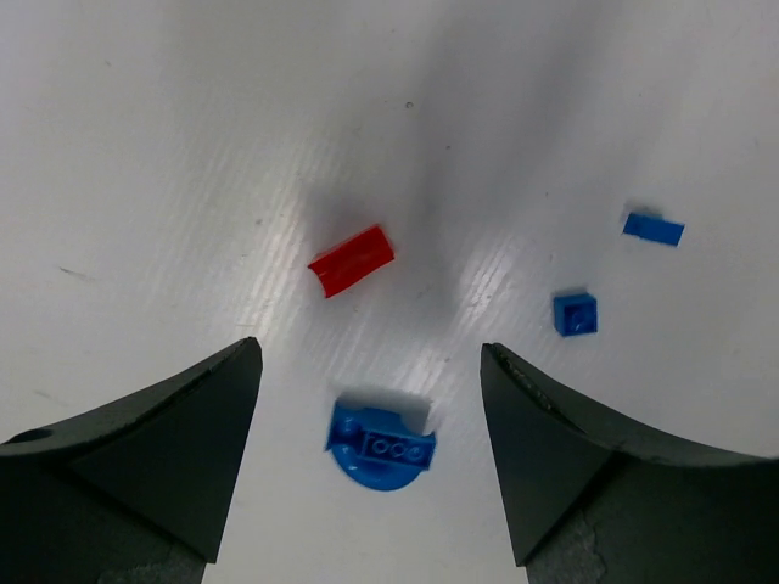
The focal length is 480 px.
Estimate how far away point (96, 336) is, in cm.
21.7
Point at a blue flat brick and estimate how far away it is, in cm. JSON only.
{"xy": [654, 228], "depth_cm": 18.7}
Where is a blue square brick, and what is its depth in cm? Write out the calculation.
Location: (575, 313)
Opposite edges: (554, 315), (597, 312)
Apparent size = sqrt((597 - 554)^2 + (315 - 312)^2) = 43 px
True size ≈ 1.8 cm
Distance = focal length * true size / apparent size = 480 * 1.8 / 43 = 20.1 cm
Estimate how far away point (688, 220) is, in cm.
19.9
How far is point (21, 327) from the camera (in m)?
0.216
